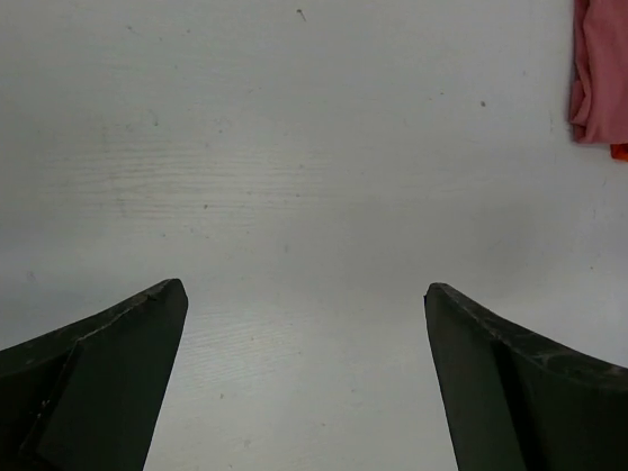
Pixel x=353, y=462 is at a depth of 0.38 m.
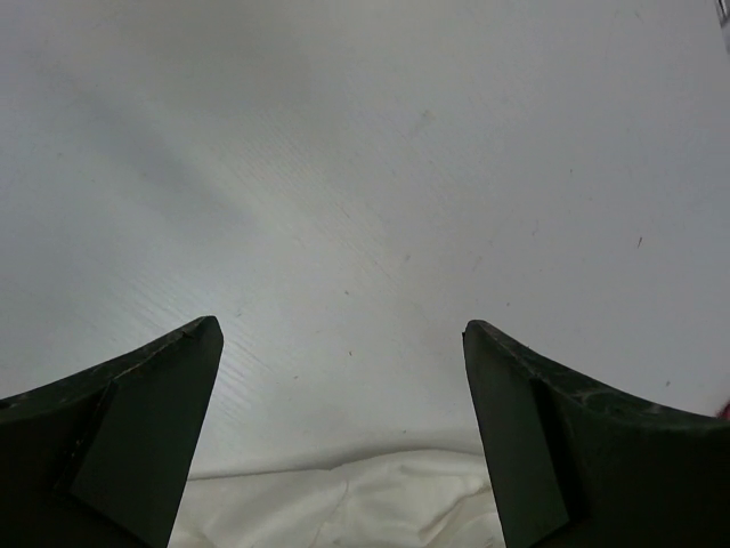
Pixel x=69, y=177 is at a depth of 0.23 m.
